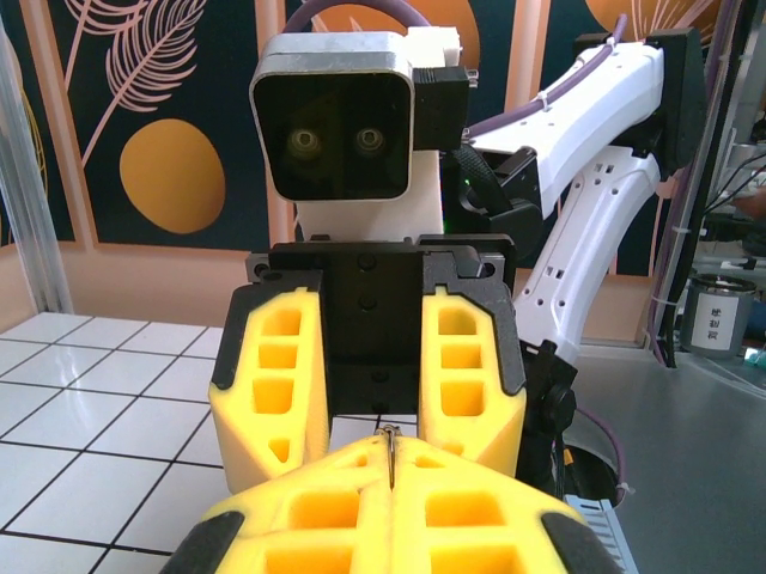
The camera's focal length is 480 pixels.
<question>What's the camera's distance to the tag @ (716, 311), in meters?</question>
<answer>0.666 meters</answer>
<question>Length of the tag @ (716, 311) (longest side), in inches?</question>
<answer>3.0 inches</answer>
